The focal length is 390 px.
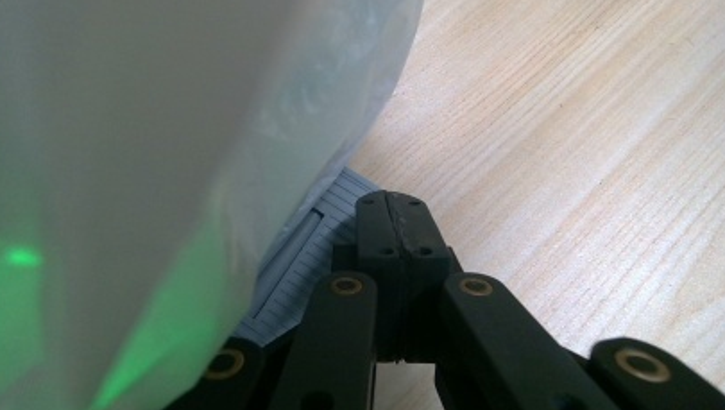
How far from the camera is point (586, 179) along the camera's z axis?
0.130m

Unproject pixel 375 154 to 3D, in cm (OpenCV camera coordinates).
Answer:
(0.4, -1.8, 13.7)

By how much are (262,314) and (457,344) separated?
2.02 inches

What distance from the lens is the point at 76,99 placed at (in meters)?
0.124

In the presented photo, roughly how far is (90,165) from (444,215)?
0.364 ft

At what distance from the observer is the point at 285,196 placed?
110 mm

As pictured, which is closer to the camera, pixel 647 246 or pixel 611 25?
pixel 647 246

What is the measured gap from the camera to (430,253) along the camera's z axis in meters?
0.077

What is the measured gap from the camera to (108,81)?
0.423 feet

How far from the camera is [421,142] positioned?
0.138m

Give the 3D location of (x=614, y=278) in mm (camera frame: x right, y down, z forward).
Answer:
(77, 22, 118)

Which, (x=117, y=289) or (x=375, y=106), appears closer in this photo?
(x=117, y=289)

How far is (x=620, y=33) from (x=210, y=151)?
0.160 meters

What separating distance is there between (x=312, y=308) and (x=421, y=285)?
0.023m

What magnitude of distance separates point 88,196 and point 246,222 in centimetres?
4.7

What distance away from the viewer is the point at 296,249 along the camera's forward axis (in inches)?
3.94

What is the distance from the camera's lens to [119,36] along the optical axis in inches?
5.32

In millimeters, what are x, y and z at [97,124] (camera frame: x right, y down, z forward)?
(-85, -26, 122)

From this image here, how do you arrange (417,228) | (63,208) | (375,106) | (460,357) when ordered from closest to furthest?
(460,357), (417,228), (63,208), (375,106)

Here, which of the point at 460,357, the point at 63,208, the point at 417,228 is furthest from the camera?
the point at 63,208

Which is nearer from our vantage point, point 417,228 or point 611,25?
point 417,228

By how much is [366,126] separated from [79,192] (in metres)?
0.091

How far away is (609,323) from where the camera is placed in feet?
0.372
